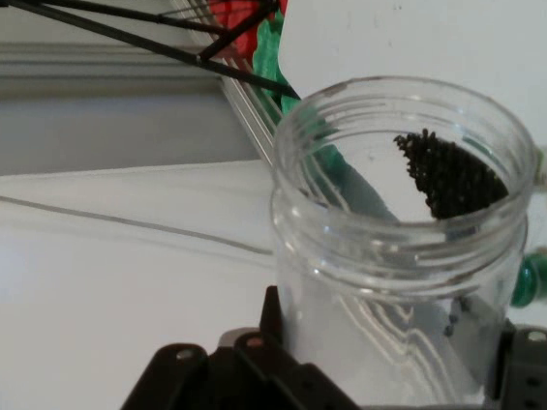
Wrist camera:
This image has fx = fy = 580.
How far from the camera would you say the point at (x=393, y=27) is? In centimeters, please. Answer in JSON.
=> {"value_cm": 65.7}
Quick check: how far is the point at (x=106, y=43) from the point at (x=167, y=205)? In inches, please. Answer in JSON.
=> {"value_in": 17.3}
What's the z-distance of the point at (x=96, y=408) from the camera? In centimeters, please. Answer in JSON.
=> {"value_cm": 65.0}
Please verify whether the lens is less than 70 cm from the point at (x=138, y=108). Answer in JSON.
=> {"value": false}
